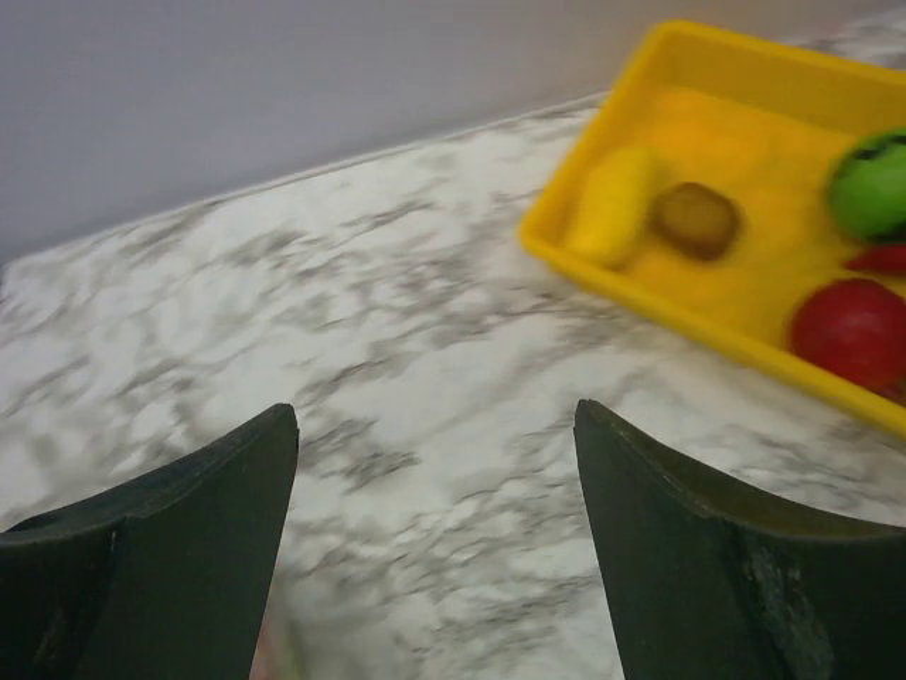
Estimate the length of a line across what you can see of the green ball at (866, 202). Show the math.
Physical size ≈ 6.9 cm
Endpoints: (866, 140), (866, 241)
Apparent size = 241 - 140 = 101 px
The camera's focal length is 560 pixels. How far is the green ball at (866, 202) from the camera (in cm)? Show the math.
Distance = focal length * physical size / apparent size = 560 * 6.9 / 101 = 38.3 cm
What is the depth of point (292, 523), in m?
0.479
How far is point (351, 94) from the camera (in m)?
0.534
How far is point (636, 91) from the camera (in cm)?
47.8
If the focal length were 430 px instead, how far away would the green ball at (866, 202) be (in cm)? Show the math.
Distance = focal length * physical size / apparent size = 430 * 6.9 / 101 = 29.4 cm
